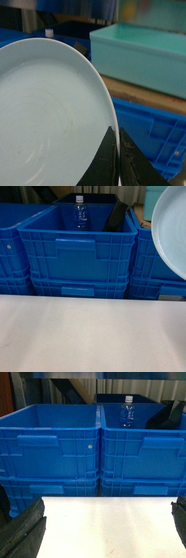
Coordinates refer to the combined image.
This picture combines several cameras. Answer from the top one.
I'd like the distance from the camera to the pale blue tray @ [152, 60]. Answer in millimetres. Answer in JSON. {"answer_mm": 341}
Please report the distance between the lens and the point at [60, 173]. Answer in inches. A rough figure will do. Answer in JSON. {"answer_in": 4}
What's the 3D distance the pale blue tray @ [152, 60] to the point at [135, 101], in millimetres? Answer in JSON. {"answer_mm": 98}
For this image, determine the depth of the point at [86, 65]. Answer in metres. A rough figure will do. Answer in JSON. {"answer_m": 0.11}
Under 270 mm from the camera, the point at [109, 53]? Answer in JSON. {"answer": false}
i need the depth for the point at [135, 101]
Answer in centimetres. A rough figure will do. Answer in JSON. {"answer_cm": 35}
